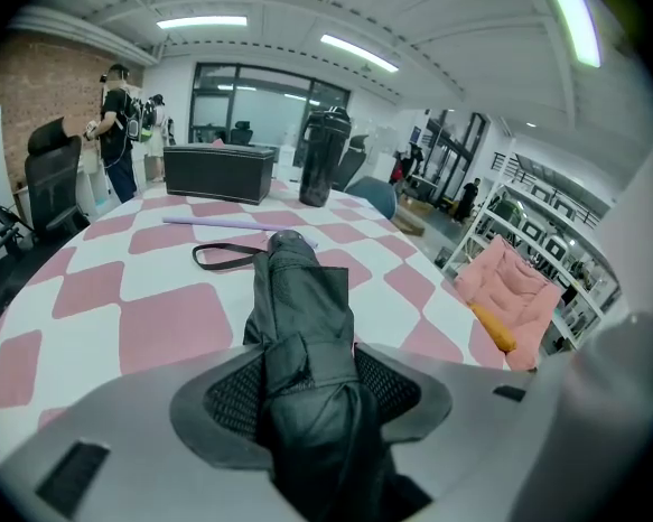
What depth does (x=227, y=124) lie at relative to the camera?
2875 mm

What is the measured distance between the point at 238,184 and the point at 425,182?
492.3 cm

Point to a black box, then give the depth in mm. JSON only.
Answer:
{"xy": [220, 173], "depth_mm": 249}

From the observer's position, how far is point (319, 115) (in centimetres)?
25.6

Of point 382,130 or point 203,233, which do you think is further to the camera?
point 382,130

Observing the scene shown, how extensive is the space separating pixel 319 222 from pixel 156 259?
26.0cm

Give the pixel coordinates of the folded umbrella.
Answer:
[304,308]

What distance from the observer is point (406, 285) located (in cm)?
22.9

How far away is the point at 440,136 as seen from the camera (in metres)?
4.581

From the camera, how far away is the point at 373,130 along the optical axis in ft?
11.354

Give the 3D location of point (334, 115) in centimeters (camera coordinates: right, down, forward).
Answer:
(1.9, -27.3, 26.1)

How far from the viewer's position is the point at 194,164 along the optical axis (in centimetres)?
22.7

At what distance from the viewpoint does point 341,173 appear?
186.2cm

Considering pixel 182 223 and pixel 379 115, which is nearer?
pixel 182 223

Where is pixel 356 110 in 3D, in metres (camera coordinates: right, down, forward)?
(0.832, -3.829, 3.446)

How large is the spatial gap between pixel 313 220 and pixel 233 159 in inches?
7.06

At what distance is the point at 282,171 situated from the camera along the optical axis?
350.6cm

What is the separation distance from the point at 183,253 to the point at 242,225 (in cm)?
9.3

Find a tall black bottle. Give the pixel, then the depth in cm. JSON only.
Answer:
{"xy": [325, 155], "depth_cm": 30.5}

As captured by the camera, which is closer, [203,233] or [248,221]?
[203,233]
